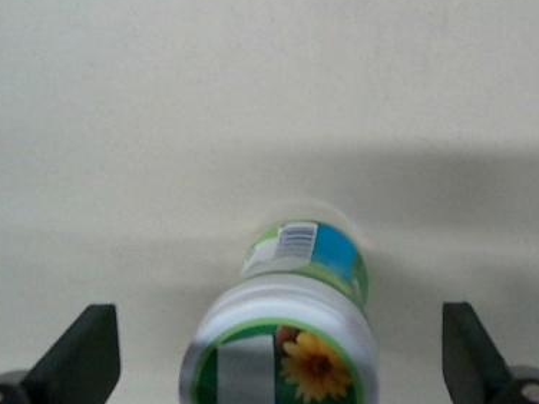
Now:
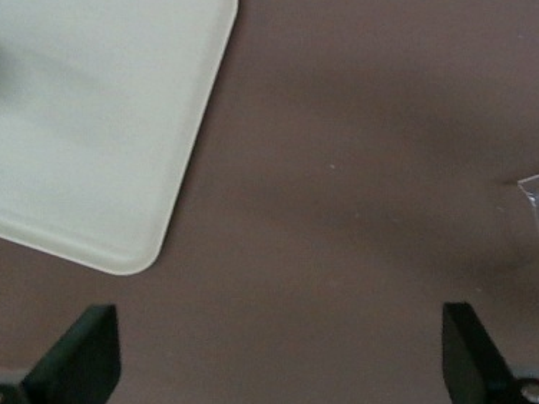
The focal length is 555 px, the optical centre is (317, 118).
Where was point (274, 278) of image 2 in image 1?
out of view
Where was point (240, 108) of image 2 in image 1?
out of view
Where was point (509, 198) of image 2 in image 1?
out of view
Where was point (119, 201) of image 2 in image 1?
out of view
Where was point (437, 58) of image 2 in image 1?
out of view
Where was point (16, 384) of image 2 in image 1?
on the gripper
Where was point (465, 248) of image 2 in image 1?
out of view
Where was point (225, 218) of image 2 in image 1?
out of view
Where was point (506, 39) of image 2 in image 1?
out of view
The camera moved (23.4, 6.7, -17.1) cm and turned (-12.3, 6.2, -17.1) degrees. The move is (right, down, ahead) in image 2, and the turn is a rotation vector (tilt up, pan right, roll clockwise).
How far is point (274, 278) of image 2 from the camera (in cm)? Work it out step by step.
Same point in image 1: out of view, so can't triangulate
Estimated depth ≈ 46.1 cm
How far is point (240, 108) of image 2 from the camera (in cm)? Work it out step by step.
Same point in image 1: out of view, so can't triangulate
Estimated depth ≈ 41.9 cm
